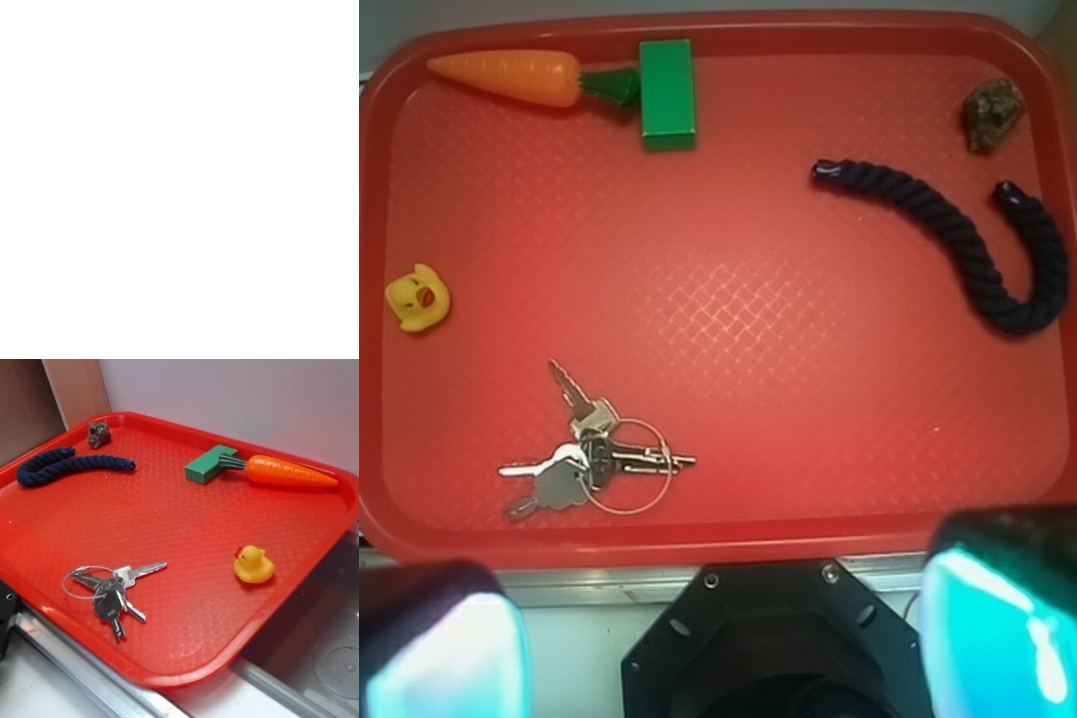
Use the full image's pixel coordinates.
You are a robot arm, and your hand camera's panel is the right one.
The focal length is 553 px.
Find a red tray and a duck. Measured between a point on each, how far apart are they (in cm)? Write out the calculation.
Red tray: pixel (723, 532), depth ≈ 27.8 cm
Duck: pixel (418, 299), depth ≈ 28.0 cm
Gap across the image ≈ 19.9 cm
Depth gap = 28.0 − 27.8 = 0.2 cm
Distance = √(gap across the image² + depth gap²) = √(19.9² + 0.2²) = 19.9 cm
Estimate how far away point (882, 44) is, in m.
0.304
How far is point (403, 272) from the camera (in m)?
0.294
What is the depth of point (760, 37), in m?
0.298
